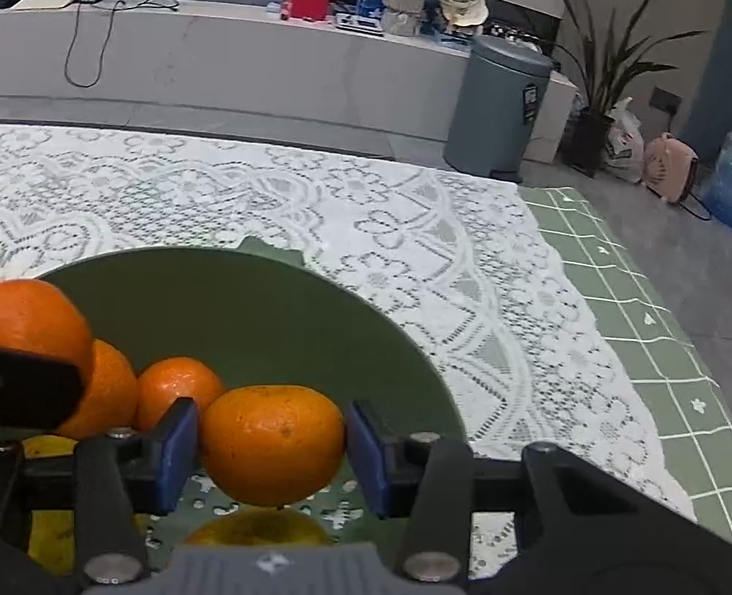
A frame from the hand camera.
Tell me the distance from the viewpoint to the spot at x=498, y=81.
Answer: About 55.5 inches
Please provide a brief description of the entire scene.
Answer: A gripper with two blue-padded fingers is positioned around an orange fruit above a green container that holds further orange and yellow fruit. The container rests on a table covered with white lace and a green cloth. In the background, there are a grey bin, a potted plant, a plastic bag and a long, low, pale ledge with various items on it.
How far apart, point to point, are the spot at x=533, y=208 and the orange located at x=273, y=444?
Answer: About 18.6 inches
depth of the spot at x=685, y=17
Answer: About 67.8 inches
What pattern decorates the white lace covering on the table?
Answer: A floral pattern
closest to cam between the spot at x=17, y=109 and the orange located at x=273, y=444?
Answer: The orange located at x=273, y=444
